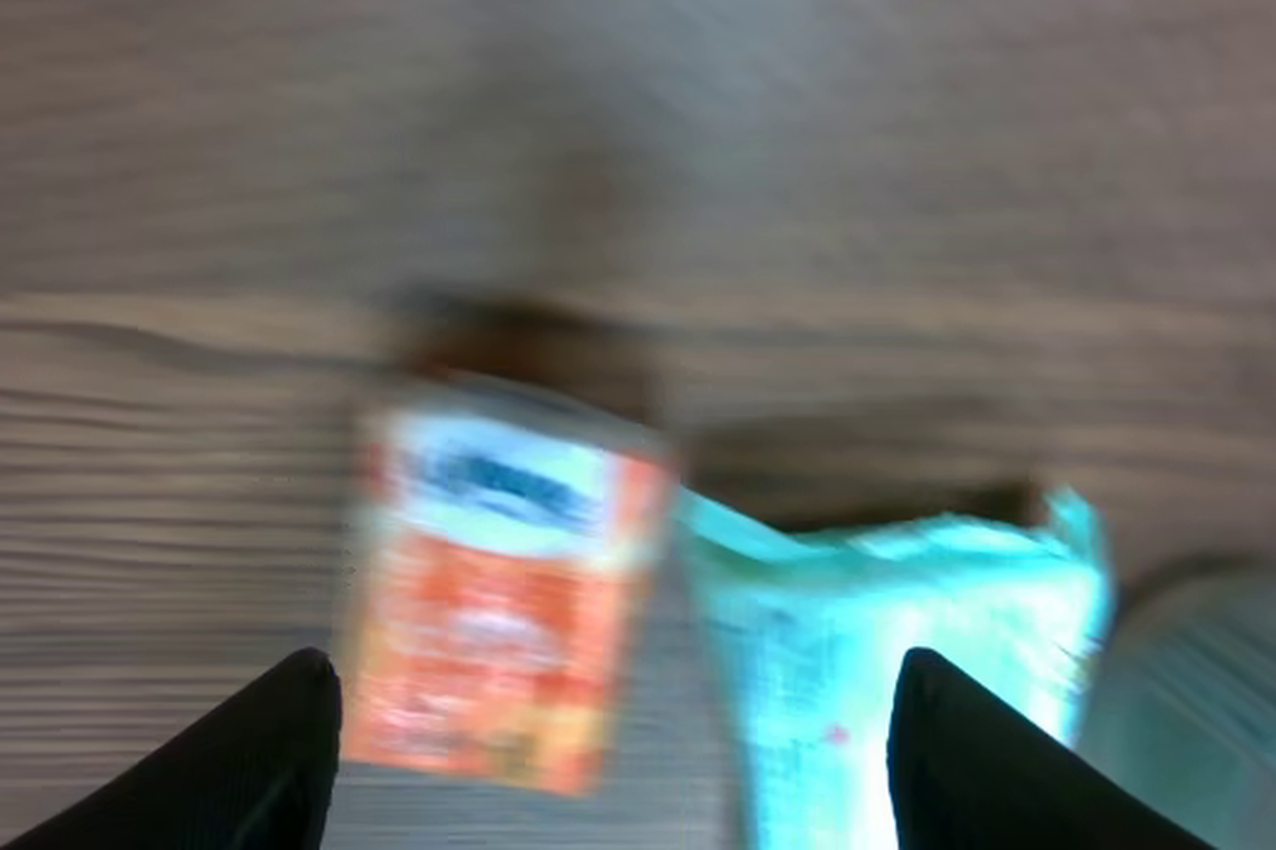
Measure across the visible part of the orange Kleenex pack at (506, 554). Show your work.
Actual size ≈ 7.6 cm
Edges: (472, 773), (533, 391)
Size in pixels = √((533 - 472)² + (773 - 391)²) = 387 px
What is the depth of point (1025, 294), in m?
0.155
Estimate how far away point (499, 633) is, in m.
0.146
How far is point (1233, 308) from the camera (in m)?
0.157
